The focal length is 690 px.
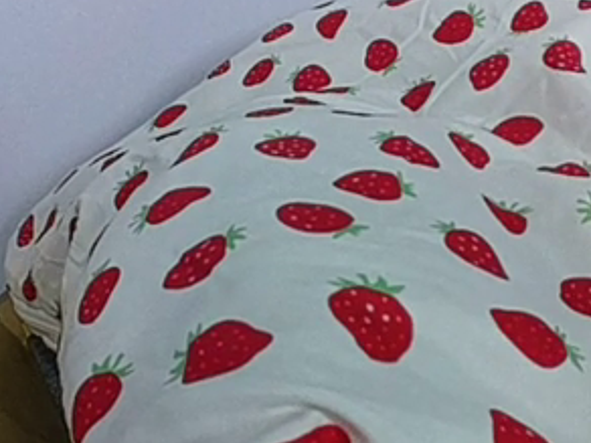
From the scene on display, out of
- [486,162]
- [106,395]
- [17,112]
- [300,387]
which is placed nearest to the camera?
[300,387]

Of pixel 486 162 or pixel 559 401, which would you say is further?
pixel 486 162

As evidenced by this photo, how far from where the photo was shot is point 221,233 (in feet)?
0.50

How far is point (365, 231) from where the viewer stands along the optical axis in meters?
0.15

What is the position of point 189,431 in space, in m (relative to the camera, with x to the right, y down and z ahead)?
(-0.018, 0.034, 0.107)

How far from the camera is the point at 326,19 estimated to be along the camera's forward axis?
30.8 centimetres

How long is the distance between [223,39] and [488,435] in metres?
0.37

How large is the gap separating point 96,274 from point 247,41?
0.31m

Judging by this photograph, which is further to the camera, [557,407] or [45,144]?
[45,144]

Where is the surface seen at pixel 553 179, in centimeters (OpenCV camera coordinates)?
(7.1, -1.3, 18.3)

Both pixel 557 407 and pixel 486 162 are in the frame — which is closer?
pixel 557 407

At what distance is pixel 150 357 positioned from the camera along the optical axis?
0.427ft

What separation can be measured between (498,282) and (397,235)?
24mm

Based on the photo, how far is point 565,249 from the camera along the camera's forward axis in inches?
6.34

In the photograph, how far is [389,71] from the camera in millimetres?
272

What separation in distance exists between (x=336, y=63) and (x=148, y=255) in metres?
0.16

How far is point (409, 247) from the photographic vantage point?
143 mm

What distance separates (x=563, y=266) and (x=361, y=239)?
2.05 inches

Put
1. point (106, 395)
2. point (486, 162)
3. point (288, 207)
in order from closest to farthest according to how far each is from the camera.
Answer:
point (106, 395) → point (288, 207) → point (486, 162)

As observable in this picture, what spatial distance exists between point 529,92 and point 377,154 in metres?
0.07

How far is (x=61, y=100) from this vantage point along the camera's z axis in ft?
1.26

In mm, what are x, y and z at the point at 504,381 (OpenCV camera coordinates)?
(39, 30, 122)

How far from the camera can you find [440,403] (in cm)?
11.3
